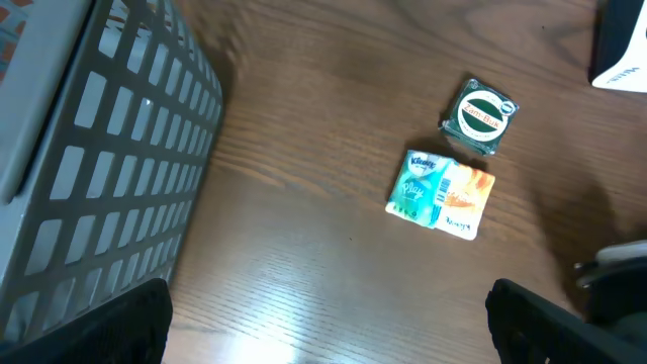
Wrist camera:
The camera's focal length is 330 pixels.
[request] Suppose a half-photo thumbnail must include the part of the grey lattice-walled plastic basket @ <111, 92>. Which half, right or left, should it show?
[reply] left
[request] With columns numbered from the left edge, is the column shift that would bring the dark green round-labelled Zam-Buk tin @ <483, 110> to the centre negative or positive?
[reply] negative
